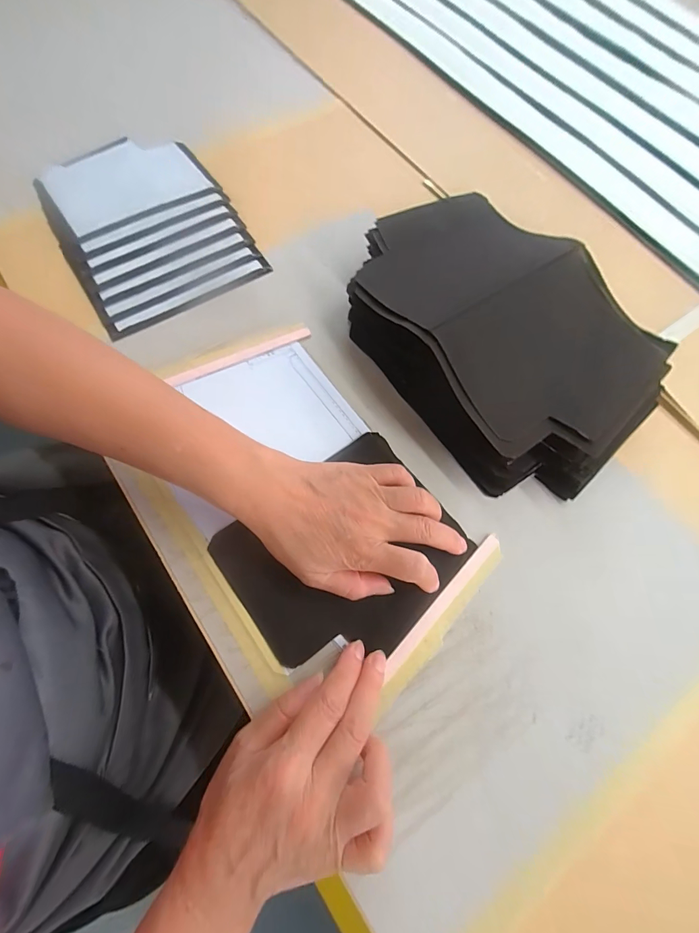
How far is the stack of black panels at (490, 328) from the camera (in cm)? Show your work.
Endpoints: (381, 217), (605, 464)
Real size ≈ 29.4 cm
Size in the image = sqrt((605 - 381)^2 + (464 - 217)^2) = 333 px
Focal length ≈ 380 px
Depth = focal length * real size / size in the image = 380 * 29.4 / 333 = 33.5 cm
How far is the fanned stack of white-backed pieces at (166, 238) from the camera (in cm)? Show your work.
Endpoints: (111, 143), (186, 310)
Real size ≈ 19.5 cm
Size in the image = sqrt((186 - 111)^2 + (310 - 143)^2) = 183 px
Depth = focal length * real size / size in the image = 380 * 19.5 / 183 = 40.5 cm
